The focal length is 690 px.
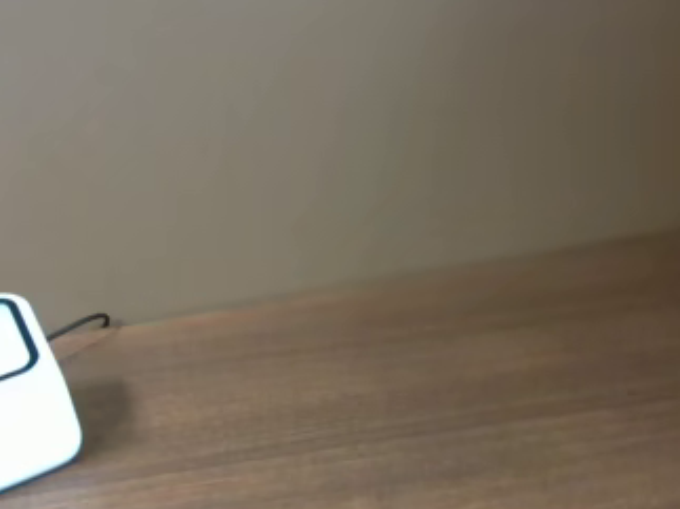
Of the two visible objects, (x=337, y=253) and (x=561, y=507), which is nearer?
(x=561, y=507)

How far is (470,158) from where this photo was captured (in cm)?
64.0

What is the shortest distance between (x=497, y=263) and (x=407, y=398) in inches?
9.68

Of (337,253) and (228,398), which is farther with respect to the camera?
(337,253)

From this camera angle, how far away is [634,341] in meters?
0.51

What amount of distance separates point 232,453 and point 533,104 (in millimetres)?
411

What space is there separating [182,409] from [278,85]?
281mm

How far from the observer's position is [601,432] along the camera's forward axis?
0.42 meters

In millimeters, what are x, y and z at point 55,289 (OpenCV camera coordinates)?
(-261, 32, 606)

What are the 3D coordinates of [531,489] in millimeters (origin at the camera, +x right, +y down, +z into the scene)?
(104, 129, 376)

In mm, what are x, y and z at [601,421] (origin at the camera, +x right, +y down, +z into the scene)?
(159, 103, 426)

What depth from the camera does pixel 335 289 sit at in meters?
0.66

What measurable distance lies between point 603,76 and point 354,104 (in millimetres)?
226

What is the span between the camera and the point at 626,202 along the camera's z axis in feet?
2.25

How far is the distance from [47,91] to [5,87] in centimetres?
3.3

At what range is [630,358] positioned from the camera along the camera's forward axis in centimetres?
49.1

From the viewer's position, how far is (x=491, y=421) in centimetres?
43.4

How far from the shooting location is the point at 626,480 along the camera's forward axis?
376 millimetres

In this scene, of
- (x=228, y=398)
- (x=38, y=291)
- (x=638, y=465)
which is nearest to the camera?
(x=638, y=465)

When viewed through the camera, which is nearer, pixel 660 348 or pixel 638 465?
pixel 638 465

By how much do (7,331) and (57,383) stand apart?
0.06m

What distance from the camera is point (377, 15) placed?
58.0cm

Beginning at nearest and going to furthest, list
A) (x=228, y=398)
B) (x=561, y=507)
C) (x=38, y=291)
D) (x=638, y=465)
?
(x=561, y=507)
(x=638, y=465)
(x=228, y=398)
(x=38, y=291)
